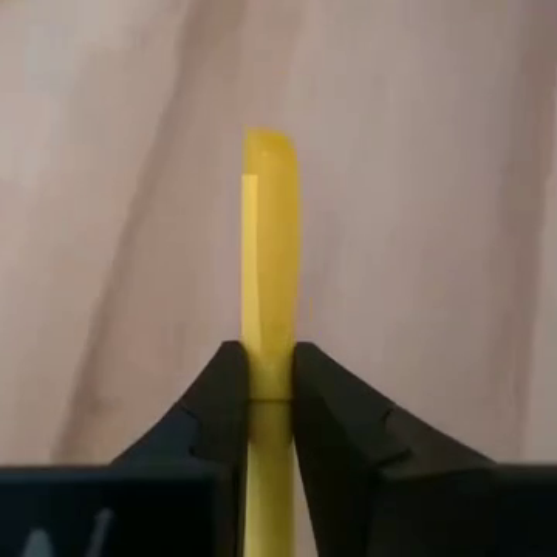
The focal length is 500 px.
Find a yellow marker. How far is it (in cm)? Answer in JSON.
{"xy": [268, 265], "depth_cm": 10.2}
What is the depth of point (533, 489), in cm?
3.5
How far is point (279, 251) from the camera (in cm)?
10.3
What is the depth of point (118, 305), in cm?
17.8
